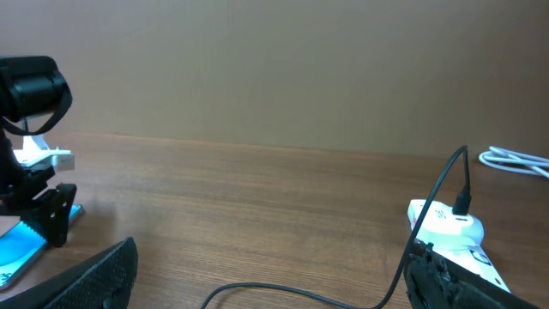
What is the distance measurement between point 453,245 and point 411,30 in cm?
38.2

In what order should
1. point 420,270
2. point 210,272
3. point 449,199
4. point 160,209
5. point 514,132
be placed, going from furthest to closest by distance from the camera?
point 514,132 → point 449,199 → point 160,209 → point 210,272 → point 420,270

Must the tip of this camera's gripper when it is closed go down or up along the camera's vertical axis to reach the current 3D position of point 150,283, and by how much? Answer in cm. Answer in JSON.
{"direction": "down", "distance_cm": 10.8}

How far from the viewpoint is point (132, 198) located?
44.9cm

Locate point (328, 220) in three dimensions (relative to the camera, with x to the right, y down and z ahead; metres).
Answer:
(0.083, 0.097, 0.405)

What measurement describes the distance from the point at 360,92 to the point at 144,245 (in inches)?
18.46

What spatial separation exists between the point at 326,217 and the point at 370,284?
0.121 meters

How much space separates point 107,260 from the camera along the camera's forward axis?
0.255 feet

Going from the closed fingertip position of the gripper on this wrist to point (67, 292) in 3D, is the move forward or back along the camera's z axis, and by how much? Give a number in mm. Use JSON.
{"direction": "back", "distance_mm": 32}

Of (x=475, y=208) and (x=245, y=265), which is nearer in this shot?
(x=245, y=265)

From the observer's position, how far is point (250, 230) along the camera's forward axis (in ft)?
1.261

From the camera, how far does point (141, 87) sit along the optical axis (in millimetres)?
641

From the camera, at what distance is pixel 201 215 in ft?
1.349

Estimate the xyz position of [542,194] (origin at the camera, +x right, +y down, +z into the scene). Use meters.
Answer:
(0.460, 0.069, 0.469)

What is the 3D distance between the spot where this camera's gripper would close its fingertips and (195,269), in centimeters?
26.3

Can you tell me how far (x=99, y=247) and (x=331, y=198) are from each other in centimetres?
33.6

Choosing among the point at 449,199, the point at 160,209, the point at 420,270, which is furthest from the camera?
the point at 449,199

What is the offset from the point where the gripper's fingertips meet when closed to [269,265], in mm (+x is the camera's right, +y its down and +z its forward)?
(-2, 97, 233)

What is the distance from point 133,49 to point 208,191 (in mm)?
378

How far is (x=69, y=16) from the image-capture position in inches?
23.56

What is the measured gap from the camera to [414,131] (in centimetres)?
57.9

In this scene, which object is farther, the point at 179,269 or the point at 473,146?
the point at 473,146

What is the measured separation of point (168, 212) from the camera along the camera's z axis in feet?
1.376

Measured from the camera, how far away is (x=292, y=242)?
363mm

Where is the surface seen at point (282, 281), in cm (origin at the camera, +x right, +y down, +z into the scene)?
(1.2, 14.2, 30.7)

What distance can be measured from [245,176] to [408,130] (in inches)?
13.85

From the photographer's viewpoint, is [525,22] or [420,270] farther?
[525,22]
